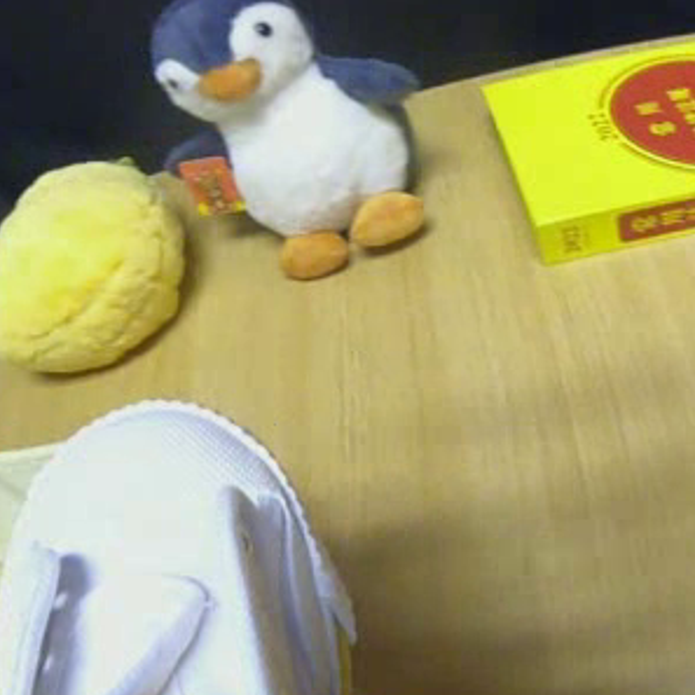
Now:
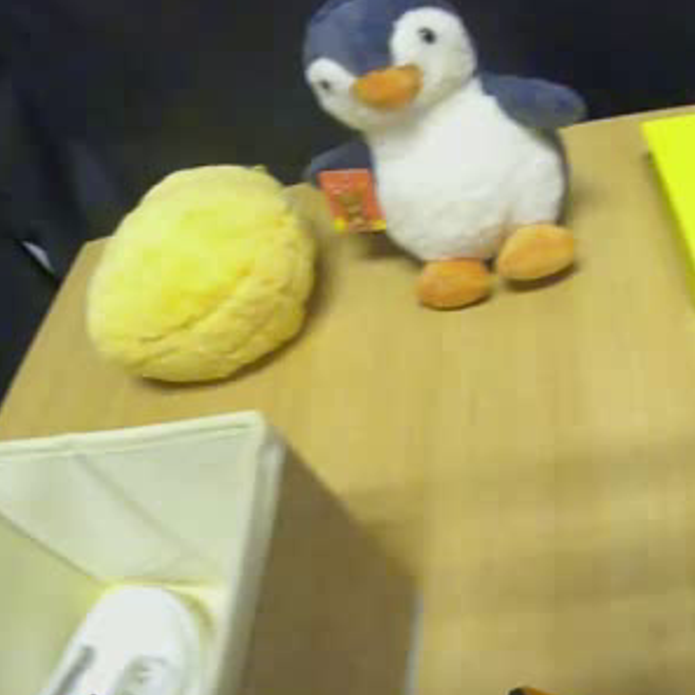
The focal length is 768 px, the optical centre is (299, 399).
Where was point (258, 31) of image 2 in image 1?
[112, 30]
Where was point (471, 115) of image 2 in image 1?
[313, 99]
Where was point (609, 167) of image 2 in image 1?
[455, 130]
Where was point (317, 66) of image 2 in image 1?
[164, 67]
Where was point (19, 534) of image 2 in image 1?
out of view
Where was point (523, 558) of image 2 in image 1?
[398, 505]
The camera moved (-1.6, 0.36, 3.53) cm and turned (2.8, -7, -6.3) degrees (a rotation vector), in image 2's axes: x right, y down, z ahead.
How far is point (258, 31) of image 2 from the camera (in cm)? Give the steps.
Match in image 1: (112, 30)
Lens distortion: too large to triangulate
Depth ≈ 64.1 cm
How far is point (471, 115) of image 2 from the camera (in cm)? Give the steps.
Match in image 1: (313, 99)
Lens distortion: too large to triangulate
Depth ≈ 40.9 cm
